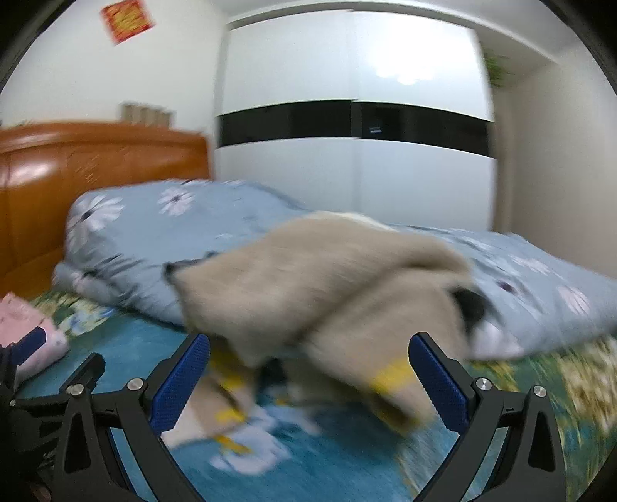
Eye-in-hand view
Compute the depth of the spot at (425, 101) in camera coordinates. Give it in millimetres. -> About 1190 millimetres
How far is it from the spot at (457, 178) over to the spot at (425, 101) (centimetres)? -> About 58.9 centimetres
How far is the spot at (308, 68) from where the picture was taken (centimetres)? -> About 128.2 centimetres
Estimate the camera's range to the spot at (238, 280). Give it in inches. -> About 9.9 inches
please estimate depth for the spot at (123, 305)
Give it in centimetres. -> About 40.2 centimetres
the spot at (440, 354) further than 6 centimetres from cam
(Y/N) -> Y
